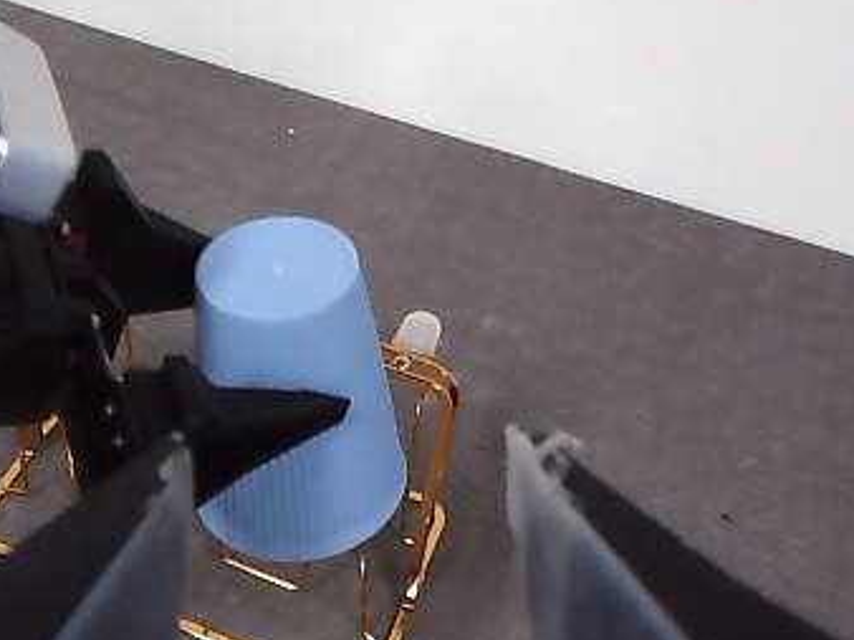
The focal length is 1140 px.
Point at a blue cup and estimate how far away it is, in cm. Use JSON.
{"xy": [284, 304], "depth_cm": 35.5}
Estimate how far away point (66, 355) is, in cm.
34.2
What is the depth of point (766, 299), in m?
0.804
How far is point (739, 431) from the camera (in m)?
0.707
